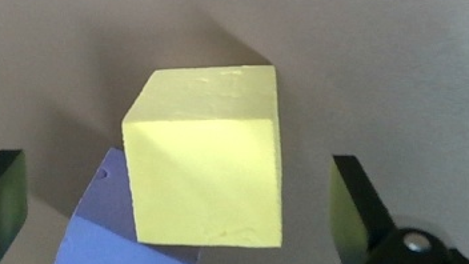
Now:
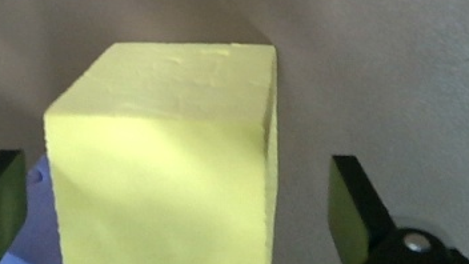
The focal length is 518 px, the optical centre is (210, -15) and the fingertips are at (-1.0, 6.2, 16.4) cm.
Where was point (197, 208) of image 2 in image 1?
[230, 181]
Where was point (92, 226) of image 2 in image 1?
[156, 199]
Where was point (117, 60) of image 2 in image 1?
[161, 83]
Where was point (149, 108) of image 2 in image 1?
[194, 114]
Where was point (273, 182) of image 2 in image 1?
[279, 163]
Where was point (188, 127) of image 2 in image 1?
[222, 124]
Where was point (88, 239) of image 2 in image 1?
[153, 209]
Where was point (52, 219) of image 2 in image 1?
[128, 197]
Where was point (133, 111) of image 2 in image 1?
[183, 116]
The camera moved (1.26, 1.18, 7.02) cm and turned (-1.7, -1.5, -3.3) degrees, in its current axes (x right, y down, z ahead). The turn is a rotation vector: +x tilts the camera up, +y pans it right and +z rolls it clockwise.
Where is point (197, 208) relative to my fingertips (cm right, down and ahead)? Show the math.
Match in image 1: (230, 181)
Lens distortion: small
With the camera's turn undone = (230, 181) rotated by (1.7, 1.5, 3.3) degrees = (233, 165)
Shift in y = 165 - 208 = -43 px
Pixels from centre = 165 - (-15) = 180 px
Depth = (focal length * move down - pixels from centre * move ahead) / shift = (518 * 1.18 - 180 * 7.02) / (-43) = (611.24 - 1263.6) / (-43) = -652.36 / (-43) = 15.2 cm
Right of the camera = (x - centre x) * depth / focal length = (197 - 210) * 15.2 / 518 = -0.4 cm
Down from the camera = (y - centre y) * depth / focal length = (208 - (-15)) * 15.2 / 518 = 6.5 cm
From the fingertips = (right, down, depth) - fingertips = (-0.4, 6.5, 15.2) - (-1.0, 6.2, 16.4) = (0.6, 0.3, -1.2) cm
Would closing now pinch that exact spot? yes
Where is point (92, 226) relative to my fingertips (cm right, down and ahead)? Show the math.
Match in image 1: (156, 199)
Lens distortion: small
With the camera's turn undone = (156, 199) rotated by (1.7, 1.5, 3.3) degrees = (159, 178)
Shift in x = 159 - 92 = 67 px
Pixels from centre = 159 - 210 = -51 px
Depth = (focal length * move right - pixels from centre * move ahead) / shift = (518 * 1.26 - (-51) * 7.02) / 67 = (652.68 - (-358.02)) / 67 = 1010.7 / 67 = 15.1 cm
Right of the camera = (x - centre x) * depth / focal length = (92 - 210) * 15.1 / 518 = -3.4 cm
Down from the camera = (y - centre y) * depth / focal length = (226 - (-15)) * 15.1 / 518 = 7.0 cm
From the fingertips = (right, down, depth) - fingertips = (-3.4, 7.0, 15.1) - (-1.0, 6.2, 16.4) = (-2.4, 0.8, -1.3) cm
Would closing now pinch that exact spot? maybe
